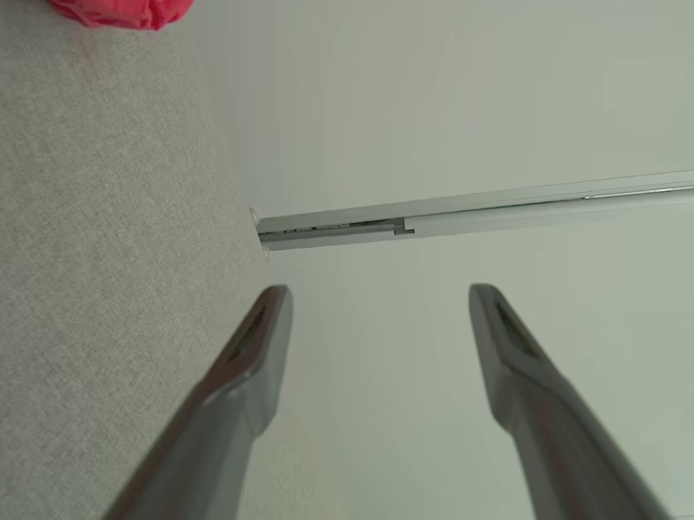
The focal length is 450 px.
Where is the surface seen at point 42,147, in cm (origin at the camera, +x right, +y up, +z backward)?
(-11.7, 4.3, -18.1)

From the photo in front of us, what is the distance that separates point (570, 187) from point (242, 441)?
757 mm

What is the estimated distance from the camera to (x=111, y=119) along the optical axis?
224 millimetres

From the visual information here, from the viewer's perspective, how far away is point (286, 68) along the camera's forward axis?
665 mm

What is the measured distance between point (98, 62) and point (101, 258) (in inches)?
3.72

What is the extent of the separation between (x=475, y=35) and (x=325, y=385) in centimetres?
74.2

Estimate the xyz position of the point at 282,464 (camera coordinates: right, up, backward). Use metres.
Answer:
(-0.056, -0.178, -0.391)

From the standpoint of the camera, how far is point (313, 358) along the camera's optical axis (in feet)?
3.14

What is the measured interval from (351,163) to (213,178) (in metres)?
0.41

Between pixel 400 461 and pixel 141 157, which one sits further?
pixel 400 461

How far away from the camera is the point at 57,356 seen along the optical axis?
0.17 meters

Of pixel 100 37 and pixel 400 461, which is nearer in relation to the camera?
pixel 100 37

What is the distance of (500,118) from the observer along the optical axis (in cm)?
66.8

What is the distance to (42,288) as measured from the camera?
0.17 m

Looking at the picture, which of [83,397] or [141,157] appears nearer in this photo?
[83,397]

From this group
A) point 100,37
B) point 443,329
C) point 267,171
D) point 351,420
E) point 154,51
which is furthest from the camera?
point 351,420

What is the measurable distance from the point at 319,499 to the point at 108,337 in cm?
40.0

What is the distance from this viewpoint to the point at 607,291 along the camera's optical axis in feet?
2.64

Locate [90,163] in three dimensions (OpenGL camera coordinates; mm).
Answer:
(-112, 43, -206)

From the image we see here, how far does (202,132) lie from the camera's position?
1.089ft

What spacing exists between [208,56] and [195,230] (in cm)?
47.6

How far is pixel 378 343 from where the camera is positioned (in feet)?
3.02

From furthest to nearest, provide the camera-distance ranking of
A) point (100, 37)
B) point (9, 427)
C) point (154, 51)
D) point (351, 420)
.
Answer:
point (351, 420)
point (154, 51)
point (100, 37)
point (9, 427)
